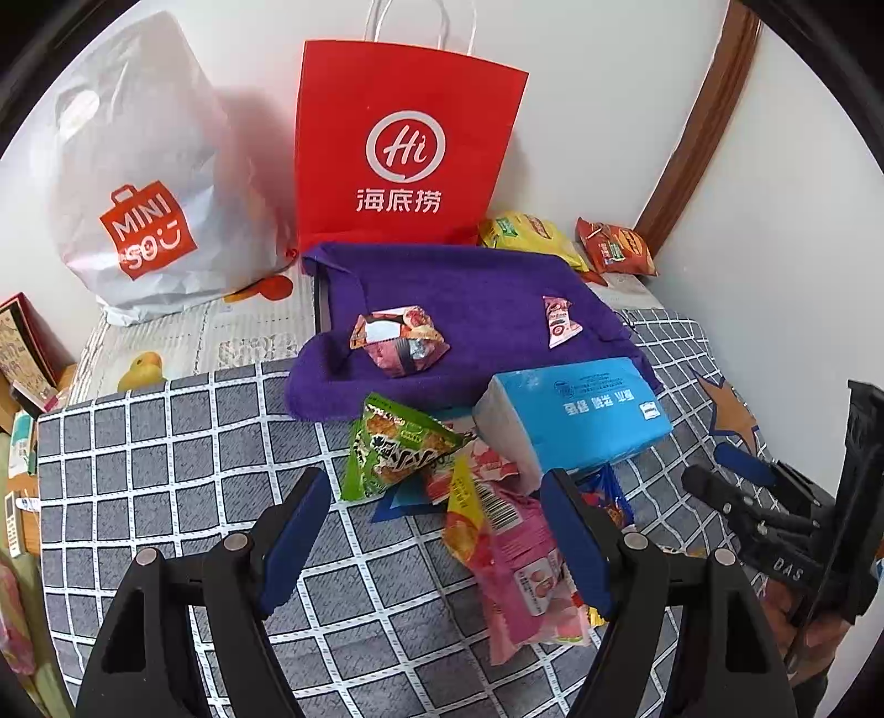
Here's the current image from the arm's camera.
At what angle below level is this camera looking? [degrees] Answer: 45 degrees.
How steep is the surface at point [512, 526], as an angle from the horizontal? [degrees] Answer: 6 degrees.
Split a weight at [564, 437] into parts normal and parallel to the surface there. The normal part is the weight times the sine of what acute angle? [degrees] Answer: 82 degrees.
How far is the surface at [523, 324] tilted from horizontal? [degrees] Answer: 3 degrees.
